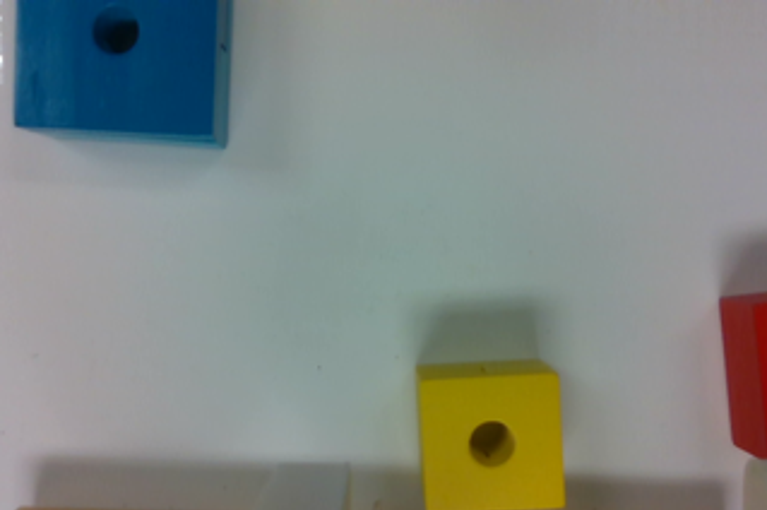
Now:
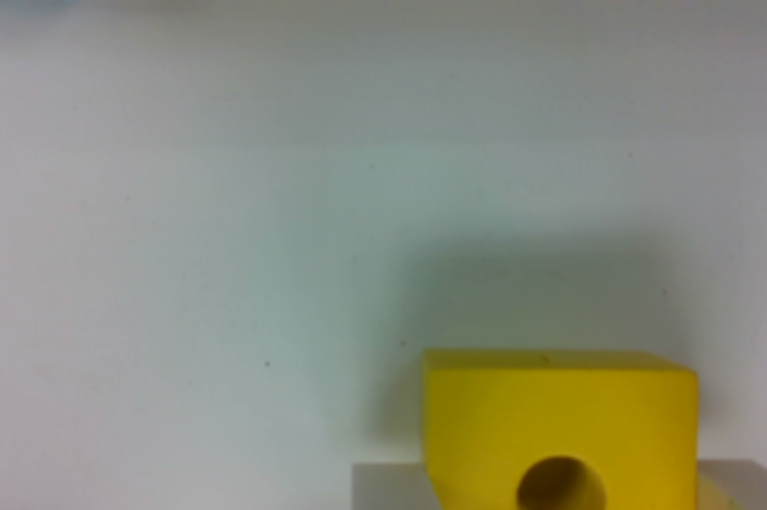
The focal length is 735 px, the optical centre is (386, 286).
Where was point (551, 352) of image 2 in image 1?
[495, 363]
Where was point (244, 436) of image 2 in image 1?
[319, 407]
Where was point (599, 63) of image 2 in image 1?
[527, 197]
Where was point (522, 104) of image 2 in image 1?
[482, 220]
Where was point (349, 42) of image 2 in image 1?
[383, 184]
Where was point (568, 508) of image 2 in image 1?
[498, 450]
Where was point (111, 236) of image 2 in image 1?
[247, 293]
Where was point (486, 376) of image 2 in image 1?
[454, 378]
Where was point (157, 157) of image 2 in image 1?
[273, 248]
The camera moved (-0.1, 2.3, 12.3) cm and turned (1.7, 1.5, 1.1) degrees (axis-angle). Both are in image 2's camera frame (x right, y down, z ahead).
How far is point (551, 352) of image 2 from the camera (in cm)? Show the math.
In image 1: (495, 363)
Lens distortion: small
Without the rotation = (495, 363) rotated by (-1.7, -1.5, -1.1) degrees = (477, 383)
Parallax in x = 477 - 551 = -74 px
Pixels from centre = 477 - 386 = 91 px
Depth = (focal length * move right - pixels from centre * move ahead) / parallax = (735 * (-0.1) - 91 * 12.3) / (-74) = (-73.5 - 1119.3) / (-74) = -1192.8 / (-74) = 16.1 cm
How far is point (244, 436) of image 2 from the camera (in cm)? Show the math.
In image 1: (319, 407)
Lens distortion: small
Without the rotation = (319, 407) rotated by (-1.7, -1.5, -1.1) degrees = (302, 431)
Parallax in x = 302 - 244 = 58 px
Pixels from centre = 302 - 386 = -84 px
Depth = (focal length * move right - pixels from centre * move ahead) / parallax = (735 * (-0.1) - (-84) * 12.3) / 58 = (-73.5 - (-1033.2)) / 58 = 959.7 / 58 = 16.5 cm
